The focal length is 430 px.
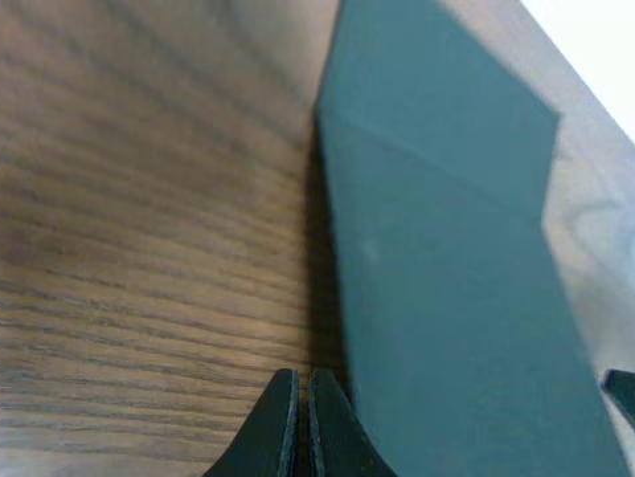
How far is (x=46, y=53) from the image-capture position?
4.41 inches

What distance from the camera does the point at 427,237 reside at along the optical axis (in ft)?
0.587

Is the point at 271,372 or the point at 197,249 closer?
the point at 197,249

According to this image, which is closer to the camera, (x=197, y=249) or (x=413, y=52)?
(x=197, y=249)

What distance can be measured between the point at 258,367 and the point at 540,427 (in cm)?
12.1

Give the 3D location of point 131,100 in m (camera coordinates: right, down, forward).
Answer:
(-0.056, -0.042, 0.127)

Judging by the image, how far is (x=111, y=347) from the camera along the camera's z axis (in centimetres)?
12.8

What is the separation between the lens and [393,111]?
0.651 feet

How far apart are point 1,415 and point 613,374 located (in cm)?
32.0

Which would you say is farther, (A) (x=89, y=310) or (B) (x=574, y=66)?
(B) (x=574, y=66)

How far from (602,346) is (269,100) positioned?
1.279 ft

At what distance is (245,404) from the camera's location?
0.526 ft

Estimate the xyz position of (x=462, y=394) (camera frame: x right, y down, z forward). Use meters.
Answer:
(0.051, 0.055, 0.154)

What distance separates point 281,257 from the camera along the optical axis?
165mm

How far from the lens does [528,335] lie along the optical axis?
211mm

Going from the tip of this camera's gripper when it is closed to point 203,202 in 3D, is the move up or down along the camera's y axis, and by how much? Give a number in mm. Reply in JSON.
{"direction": "up", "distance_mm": 46}

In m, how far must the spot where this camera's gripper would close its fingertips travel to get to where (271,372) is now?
0.075

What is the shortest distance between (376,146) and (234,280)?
0.276 ft

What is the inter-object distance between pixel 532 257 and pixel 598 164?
0.513 ft

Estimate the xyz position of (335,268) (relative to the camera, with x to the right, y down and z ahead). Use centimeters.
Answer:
(0.7, 1.2, 18.1)

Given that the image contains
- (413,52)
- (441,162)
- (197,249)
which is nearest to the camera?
(197,249)

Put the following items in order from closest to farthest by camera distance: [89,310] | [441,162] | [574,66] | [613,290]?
[89,310] < [441,162] < [574,66] < [613,290]

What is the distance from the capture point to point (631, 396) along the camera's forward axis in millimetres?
268

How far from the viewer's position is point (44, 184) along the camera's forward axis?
114 mm

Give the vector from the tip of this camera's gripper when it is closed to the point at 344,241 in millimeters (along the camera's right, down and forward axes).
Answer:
(13, -33, 48)

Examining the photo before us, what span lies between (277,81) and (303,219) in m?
0.053

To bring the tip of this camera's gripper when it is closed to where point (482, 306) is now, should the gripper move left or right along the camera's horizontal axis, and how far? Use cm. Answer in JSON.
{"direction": "right", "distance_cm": 7.6}
